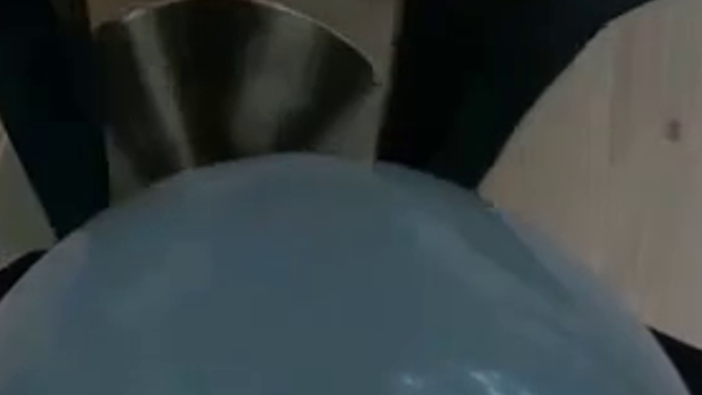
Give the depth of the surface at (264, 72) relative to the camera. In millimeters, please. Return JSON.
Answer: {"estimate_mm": 178}
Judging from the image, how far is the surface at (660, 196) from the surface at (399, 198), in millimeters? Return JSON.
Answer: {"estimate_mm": 155}
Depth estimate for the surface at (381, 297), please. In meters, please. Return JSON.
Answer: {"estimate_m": 0.064}
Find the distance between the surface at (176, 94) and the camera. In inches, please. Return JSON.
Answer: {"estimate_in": 6.8}
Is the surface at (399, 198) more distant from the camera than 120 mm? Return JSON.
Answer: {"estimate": false}
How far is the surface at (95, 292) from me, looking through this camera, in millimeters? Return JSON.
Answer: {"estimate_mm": 64}
